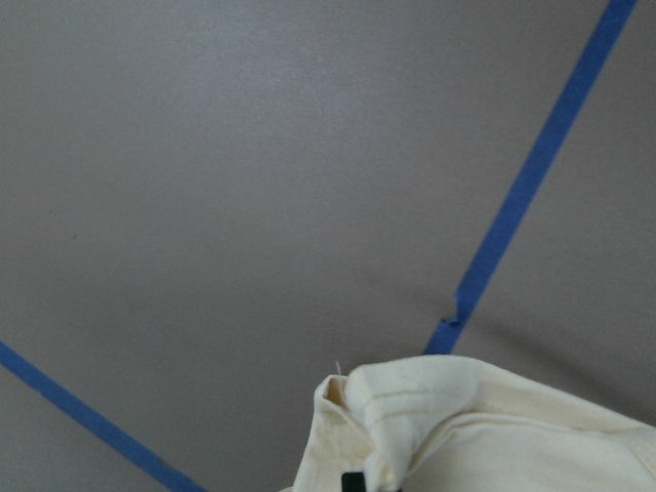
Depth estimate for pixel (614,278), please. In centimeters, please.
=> roughly 18.8 centimeters
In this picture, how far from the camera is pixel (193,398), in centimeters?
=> roughly 22.6 centimeters
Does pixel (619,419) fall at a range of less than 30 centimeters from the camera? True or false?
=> true
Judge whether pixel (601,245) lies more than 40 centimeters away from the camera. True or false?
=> false
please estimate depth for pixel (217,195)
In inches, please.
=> roughly 9.1 inches
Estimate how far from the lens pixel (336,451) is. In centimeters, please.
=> roughly 19.7 centimeters
